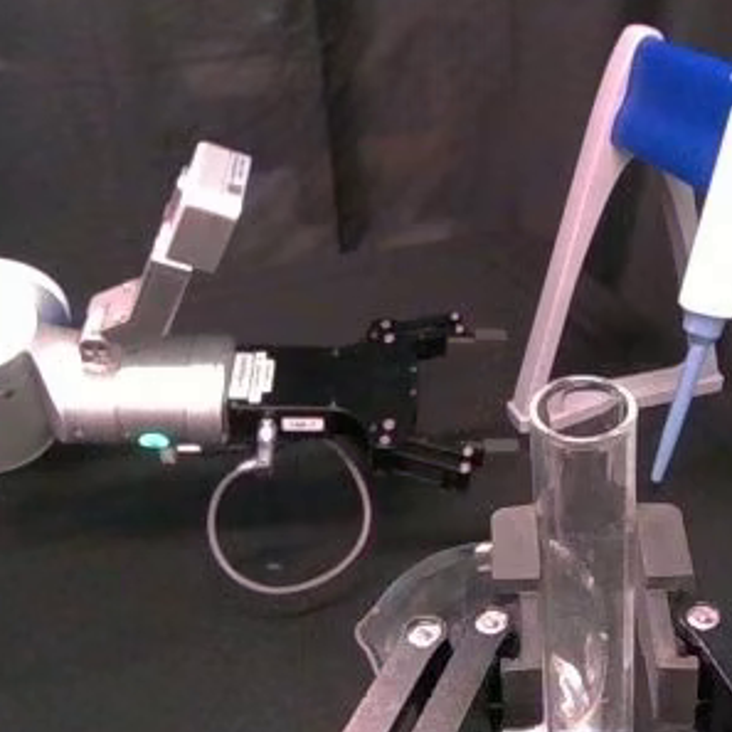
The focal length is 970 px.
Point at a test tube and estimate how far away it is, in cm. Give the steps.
Pixel: (582, 415)
Edges: (540, 555), (634, 555)
Span in pixels = 634 - 540 = 94 px
Physical span ≈ 1.4 cm
Distance = focal length · physical span / span in pixels = 970 · 1.4 / 94 = 14.4 cm
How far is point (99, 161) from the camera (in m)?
0.845
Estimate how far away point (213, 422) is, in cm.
48.4
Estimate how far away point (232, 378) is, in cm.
49.7
